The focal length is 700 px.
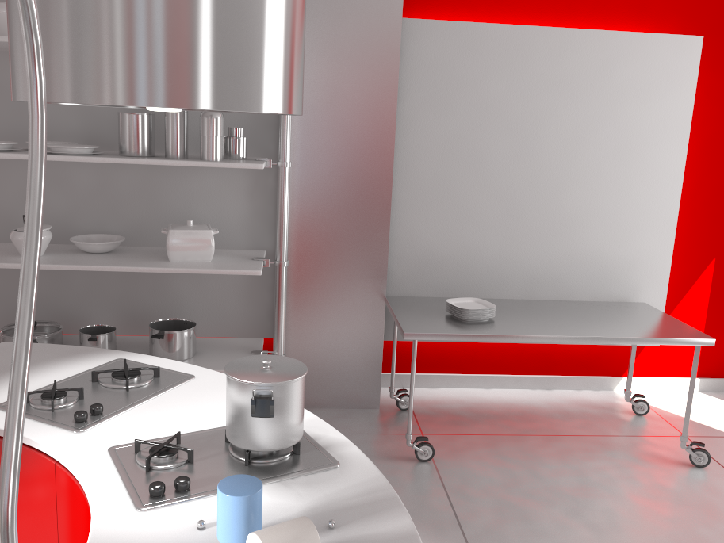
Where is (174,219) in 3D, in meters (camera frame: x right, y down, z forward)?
(-1.03, -0.28, 3.86)

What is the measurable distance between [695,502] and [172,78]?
3.07 meters

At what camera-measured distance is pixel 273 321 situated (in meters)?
4.04

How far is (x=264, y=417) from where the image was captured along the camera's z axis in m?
1.53

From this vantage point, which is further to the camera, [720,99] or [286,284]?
[720,99]

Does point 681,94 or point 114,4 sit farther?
point 681,94

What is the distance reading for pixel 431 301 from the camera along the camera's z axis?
394 centimetres

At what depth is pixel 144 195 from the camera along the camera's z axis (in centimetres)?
382

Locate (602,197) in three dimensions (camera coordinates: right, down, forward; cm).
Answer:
(138, -42, 407)

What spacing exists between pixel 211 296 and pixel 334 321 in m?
0.71

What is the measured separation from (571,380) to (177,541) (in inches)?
147

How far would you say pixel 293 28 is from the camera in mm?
1505

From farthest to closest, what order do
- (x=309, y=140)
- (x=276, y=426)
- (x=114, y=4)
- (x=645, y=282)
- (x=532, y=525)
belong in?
(x=645, y=282) > (x=309, y=140) > (x=532, y=525) > (x=276, y=426) > (x=114, y=4)

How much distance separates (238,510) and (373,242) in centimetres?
278

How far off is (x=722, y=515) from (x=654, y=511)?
302mm

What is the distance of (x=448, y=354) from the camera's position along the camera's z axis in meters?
4.50

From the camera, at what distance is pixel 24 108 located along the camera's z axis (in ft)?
12.0

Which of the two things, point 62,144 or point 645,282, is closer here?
point 62,144

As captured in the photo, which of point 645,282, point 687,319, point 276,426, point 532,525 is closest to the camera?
point 276,426

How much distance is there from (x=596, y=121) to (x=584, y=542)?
227cm

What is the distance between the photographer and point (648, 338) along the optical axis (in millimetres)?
3449

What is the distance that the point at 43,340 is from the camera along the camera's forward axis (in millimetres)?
3559

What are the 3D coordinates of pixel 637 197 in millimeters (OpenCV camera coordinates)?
(1589, -426, 4087)
